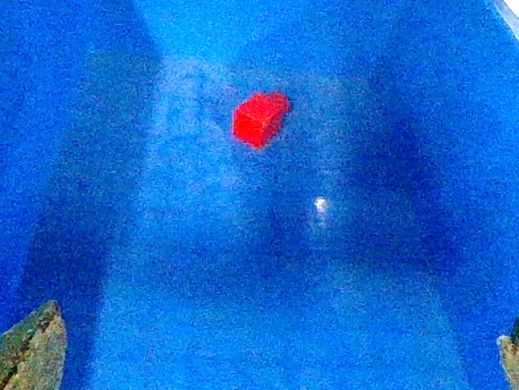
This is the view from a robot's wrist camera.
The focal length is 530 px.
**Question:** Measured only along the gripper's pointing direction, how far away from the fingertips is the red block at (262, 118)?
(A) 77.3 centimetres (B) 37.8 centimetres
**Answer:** B

